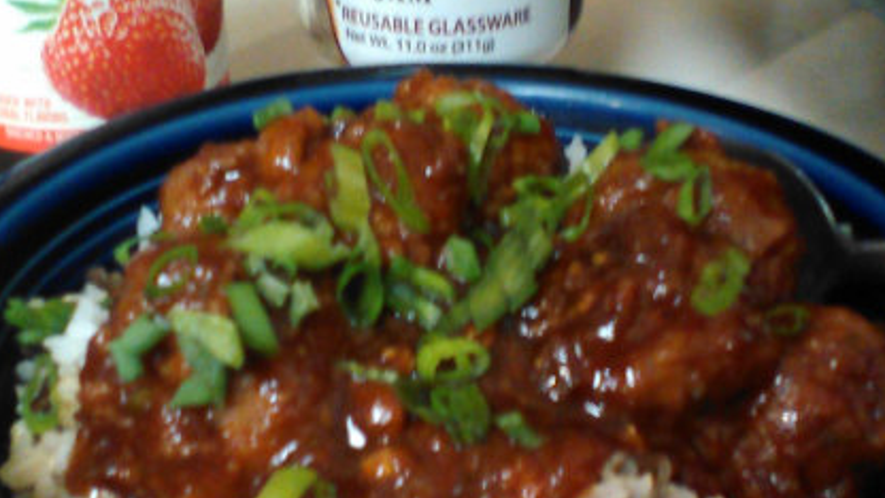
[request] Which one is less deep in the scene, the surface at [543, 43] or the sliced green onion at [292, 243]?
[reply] The sliced green onion at [292, 243].
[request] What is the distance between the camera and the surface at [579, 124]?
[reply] It's about 43.2cm away.
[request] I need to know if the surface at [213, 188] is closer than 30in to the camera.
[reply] yes
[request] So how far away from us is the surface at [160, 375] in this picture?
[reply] That's 35.9cm.
